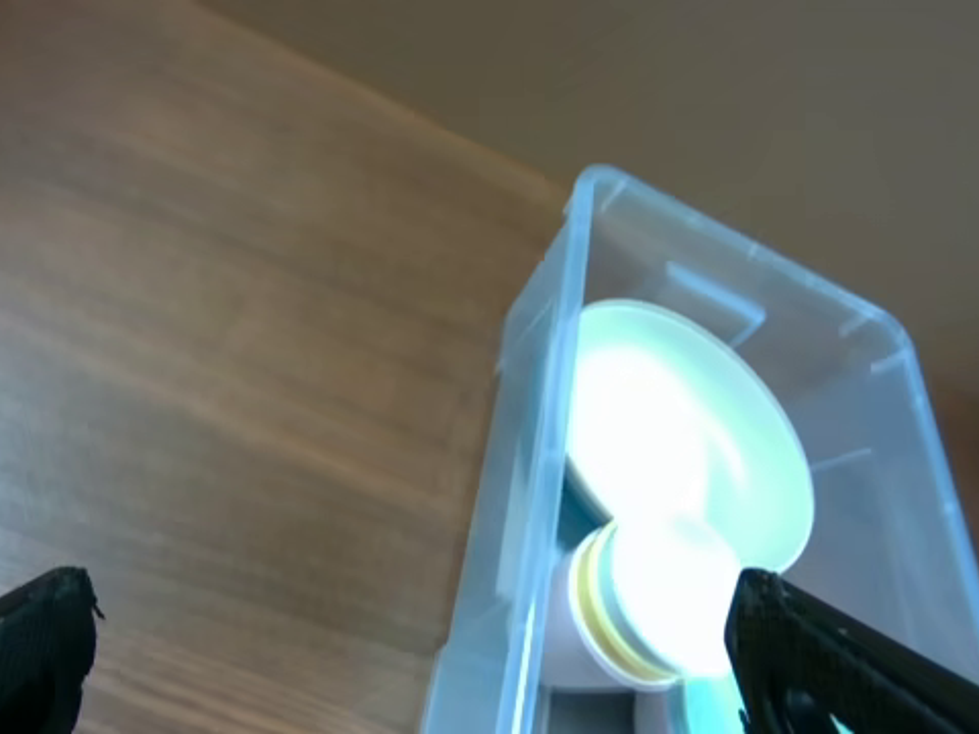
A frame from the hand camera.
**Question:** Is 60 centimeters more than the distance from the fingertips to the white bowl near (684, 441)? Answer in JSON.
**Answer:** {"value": true}

